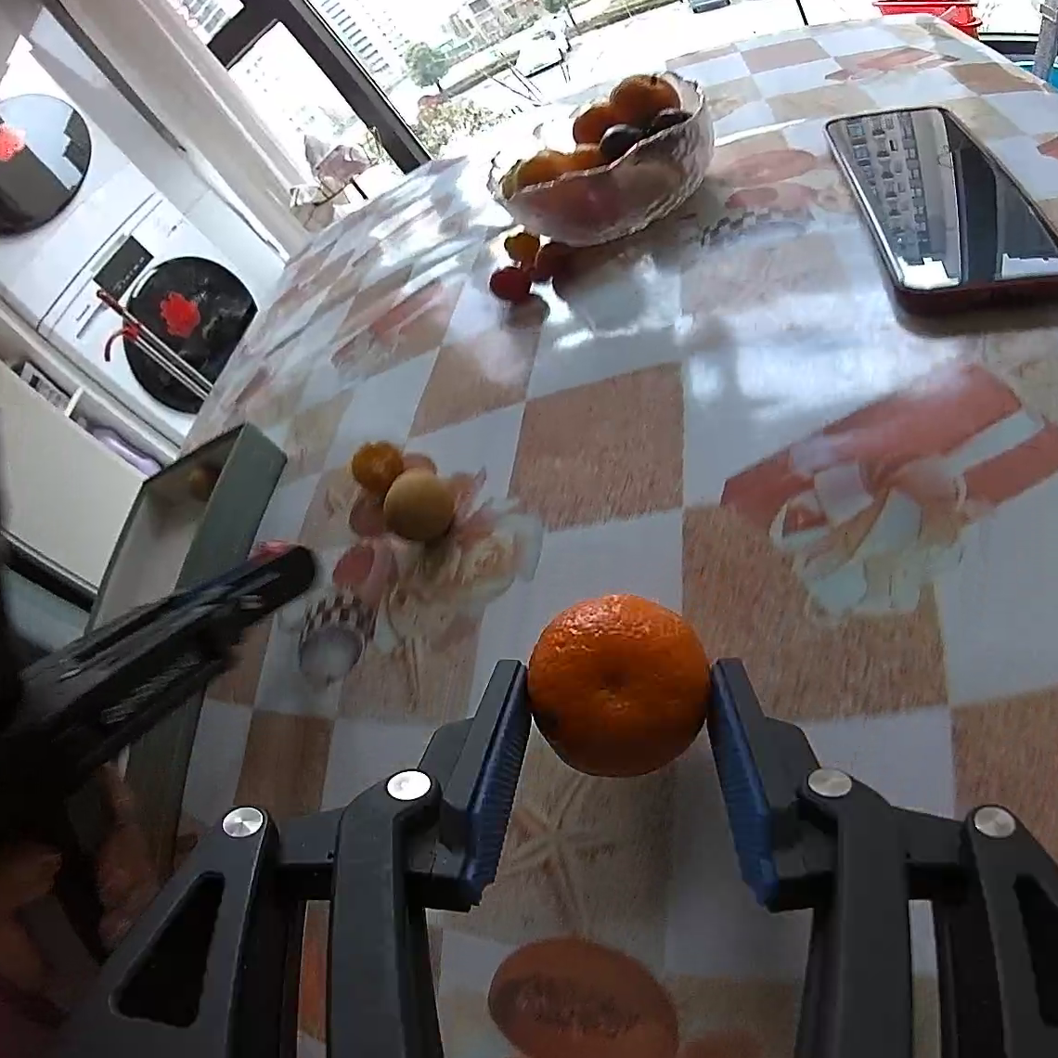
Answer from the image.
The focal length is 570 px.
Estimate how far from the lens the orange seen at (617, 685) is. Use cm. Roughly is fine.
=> approx. 10 centimeters
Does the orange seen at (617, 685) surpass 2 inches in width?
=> nope
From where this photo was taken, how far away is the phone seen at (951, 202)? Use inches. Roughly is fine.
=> approx. 7 inches
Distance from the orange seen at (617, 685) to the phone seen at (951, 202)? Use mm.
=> approx. 215 millimeters
